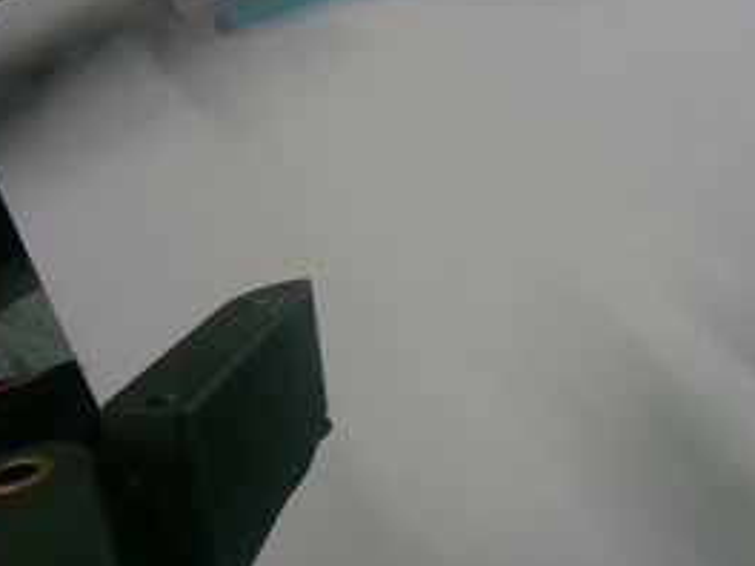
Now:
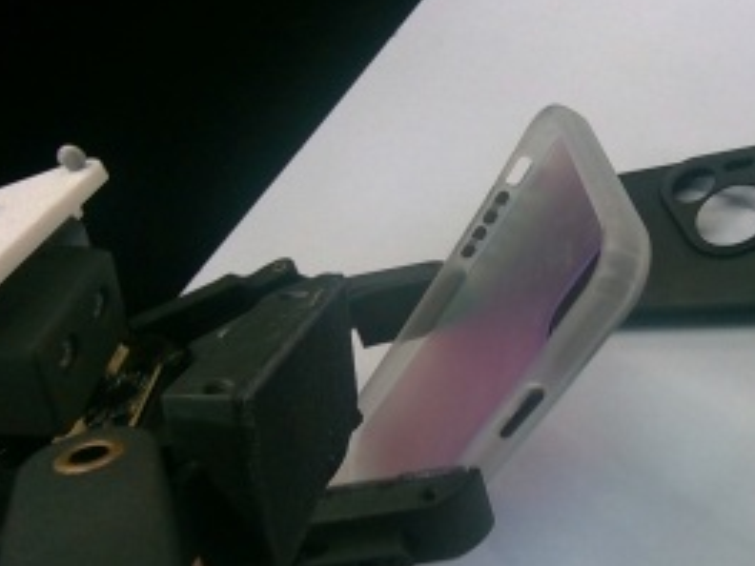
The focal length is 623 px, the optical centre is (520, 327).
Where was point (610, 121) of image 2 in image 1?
out of view
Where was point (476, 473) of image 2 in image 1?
moved
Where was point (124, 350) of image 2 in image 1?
moved
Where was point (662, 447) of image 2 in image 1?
[458, 51]
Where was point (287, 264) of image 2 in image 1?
moved
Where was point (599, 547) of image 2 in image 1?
[379, 117]
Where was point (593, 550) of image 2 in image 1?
[374, 119]
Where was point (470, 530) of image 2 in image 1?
moved
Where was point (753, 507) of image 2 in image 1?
[514, 88]
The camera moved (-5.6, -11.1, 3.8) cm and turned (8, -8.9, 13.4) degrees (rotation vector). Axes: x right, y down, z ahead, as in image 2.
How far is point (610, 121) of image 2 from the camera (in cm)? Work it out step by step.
In image 1: out of view, so can't triangulate
Estimated depth ≈ 31.9 cm
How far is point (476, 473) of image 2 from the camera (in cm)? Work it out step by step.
In image 1: it moved, so can't triangulate
Estimated depth ≈ 13.5 cm
